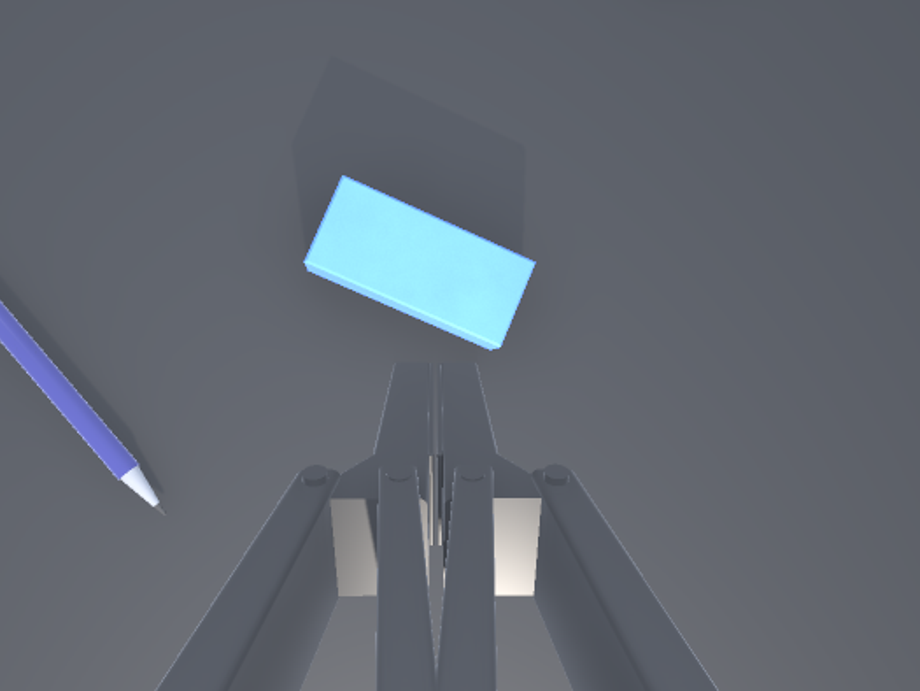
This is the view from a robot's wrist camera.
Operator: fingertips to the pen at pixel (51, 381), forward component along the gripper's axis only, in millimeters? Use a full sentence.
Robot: Looking down the gripper's axis, the fingertips are behind the pen at pixel (51, 381) by 88 mm.
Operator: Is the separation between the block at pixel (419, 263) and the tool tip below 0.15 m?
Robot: yes
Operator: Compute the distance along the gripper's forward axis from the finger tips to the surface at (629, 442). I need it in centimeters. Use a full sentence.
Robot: For the fingertips to be even with the surface at (629, 442), the arm must advance 10.8 cm.
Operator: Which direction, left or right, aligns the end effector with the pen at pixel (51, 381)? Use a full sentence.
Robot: To reach the pen at pixel (51, 381), the hand has to go left.
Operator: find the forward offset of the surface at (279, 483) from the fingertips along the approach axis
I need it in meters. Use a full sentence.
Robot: In the pointing direction, the distance still to close between the jaws and the surface at (279, 483) is 0.086 m.
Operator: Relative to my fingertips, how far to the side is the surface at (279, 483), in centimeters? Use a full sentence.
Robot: The TCP must translate sideways to align with the surface at (279, 483), by 6.7 cm to the left.
